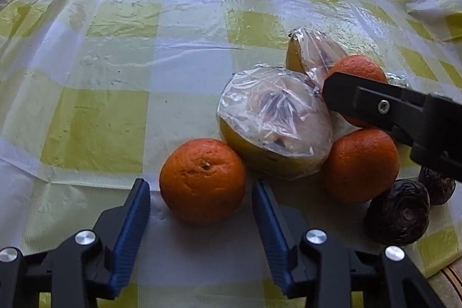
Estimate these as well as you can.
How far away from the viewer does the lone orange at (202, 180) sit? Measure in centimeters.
Approx. 10.3cm
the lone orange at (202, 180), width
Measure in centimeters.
Approx. 3.6cm
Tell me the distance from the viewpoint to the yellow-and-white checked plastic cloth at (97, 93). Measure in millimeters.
Approx. 159mm
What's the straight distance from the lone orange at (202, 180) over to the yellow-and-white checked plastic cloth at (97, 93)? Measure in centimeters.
Approx. 9.5cm
